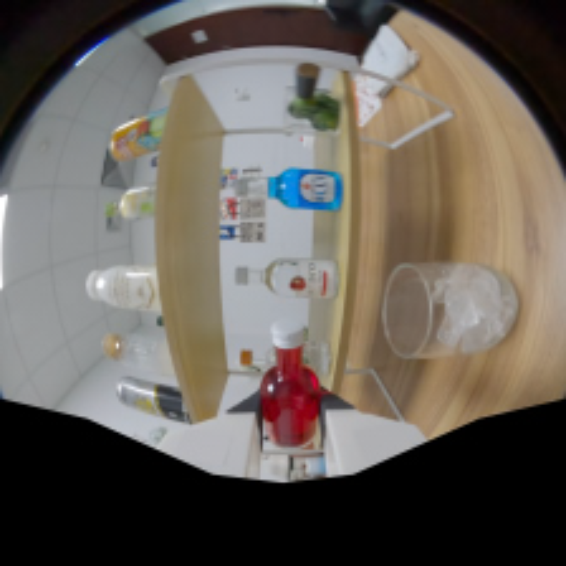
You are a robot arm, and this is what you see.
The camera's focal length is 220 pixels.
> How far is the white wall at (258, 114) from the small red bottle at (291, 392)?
233.0 centimetres
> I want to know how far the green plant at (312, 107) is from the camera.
15.2 centimetres
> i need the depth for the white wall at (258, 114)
166.7 centimetres
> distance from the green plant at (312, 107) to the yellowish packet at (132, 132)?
19.1 centimetres
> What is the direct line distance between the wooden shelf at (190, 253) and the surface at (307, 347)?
16.6 centimetres
